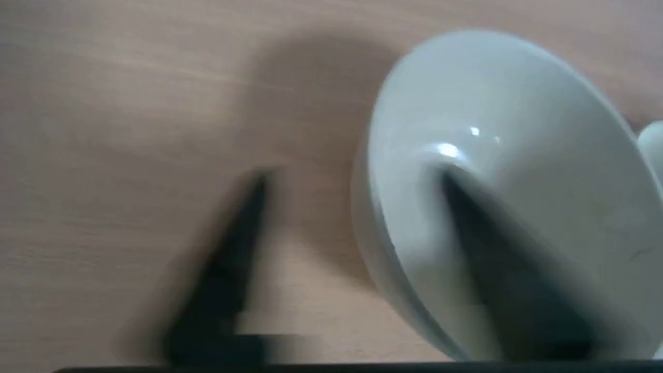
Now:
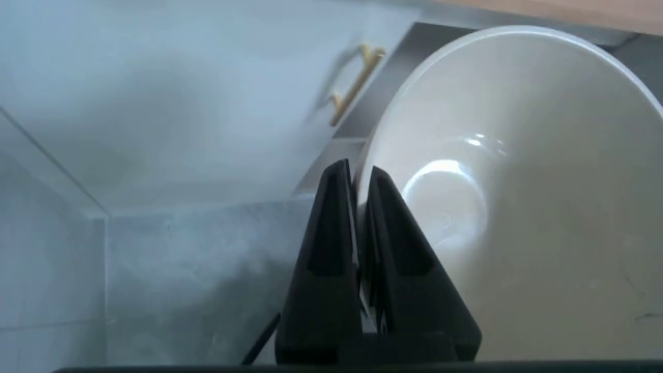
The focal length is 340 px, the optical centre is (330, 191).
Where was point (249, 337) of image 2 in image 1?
out of view
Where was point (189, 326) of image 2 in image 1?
out of view
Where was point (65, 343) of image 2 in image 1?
out of view
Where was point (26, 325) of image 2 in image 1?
out of view
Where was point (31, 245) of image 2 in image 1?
out of view
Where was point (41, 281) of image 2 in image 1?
out of view
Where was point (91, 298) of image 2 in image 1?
out of view
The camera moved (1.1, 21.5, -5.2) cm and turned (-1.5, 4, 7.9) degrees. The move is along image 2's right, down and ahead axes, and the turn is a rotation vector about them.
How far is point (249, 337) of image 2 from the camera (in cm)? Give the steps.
In image 1: out of view, so can't triangulate
Depth ~ 83.5 cm
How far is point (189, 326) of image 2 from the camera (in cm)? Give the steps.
In image 1: out of view, so can't triangulate
Depth ~ 79.4 cm
